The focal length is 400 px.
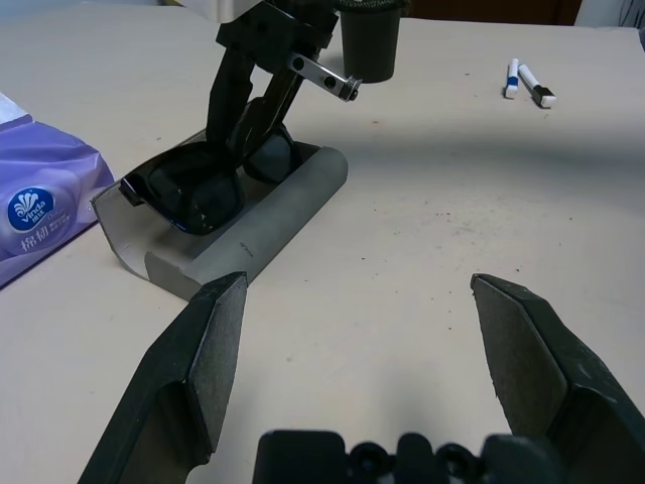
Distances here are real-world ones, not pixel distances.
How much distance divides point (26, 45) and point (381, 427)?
862mm

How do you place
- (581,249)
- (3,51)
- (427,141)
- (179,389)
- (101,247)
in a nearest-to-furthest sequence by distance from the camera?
(179,389) < (581,249) < (101,247) < (427,141) < (3,51)

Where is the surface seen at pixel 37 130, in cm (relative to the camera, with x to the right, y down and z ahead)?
(-18.9, -7.4, 26.1)

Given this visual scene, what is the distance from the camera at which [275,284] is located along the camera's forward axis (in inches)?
9.00

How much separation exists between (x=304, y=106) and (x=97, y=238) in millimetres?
246

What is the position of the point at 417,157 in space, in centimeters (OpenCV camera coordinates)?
(7.8, -6.9, 32.5)

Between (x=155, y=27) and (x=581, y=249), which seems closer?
(x=581, y=249)

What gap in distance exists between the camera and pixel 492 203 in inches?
10.76

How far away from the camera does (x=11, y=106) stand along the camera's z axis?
260mm

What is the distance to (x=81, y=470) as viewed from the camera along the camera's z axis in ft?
0.518

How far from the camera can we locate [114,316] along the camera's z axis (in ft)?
0.717

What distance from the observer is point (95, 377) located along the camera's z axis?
0.190m

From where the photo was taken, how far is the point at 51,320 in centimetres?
21.9

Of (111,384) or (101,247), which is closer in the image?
(111,384)

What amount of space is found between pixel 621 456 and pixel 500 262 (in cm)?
17.7

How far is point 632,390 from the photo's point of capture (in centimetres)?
16.8

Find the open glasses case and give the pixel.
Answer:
[256, 227]

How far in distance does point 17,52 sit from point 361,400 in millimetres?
811
